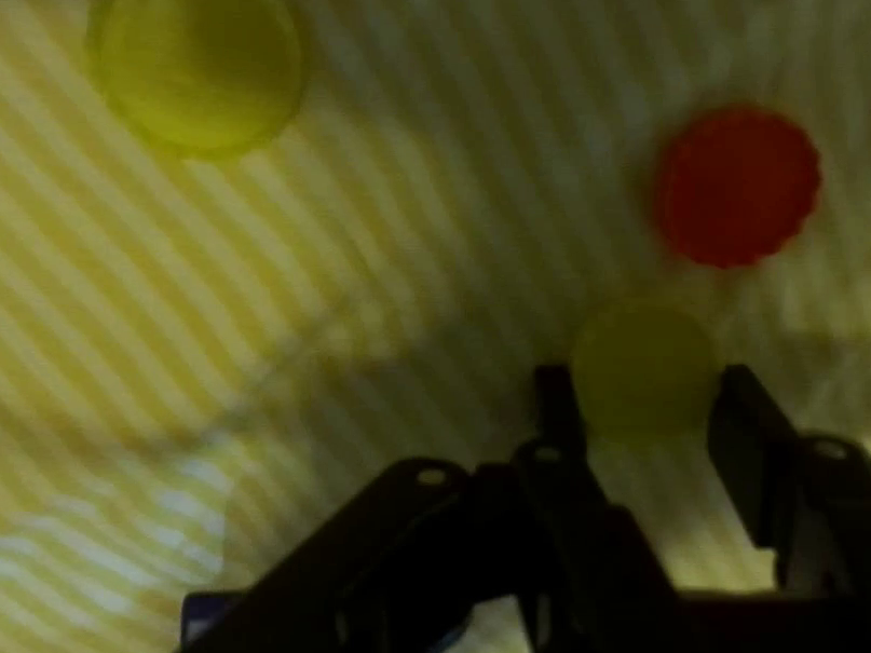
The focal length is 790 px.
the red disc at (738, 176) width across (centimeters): 3.1
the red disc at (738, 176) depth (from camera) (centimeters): 14.6
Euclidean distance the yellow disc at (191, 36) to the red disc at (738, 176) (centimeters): 9.7
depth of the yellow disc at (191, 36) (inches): 5.0
